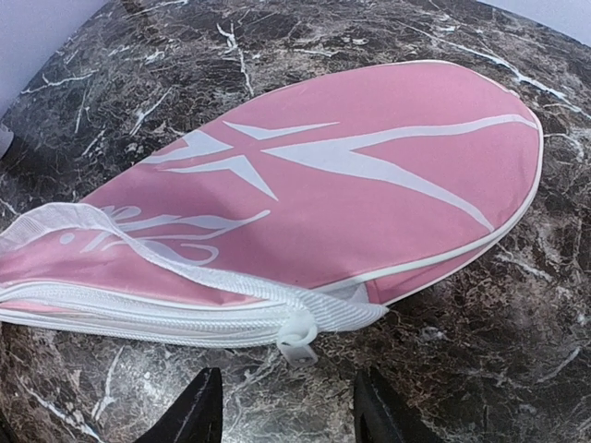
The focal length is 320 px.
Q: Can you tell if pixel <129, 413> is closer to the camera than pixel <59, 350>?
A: yes
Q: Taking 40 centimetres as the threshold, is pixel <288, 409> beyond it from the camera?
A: no
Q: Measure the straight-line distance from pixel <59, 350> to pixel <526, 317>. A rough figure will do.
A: My estimate is 37 centimetres.
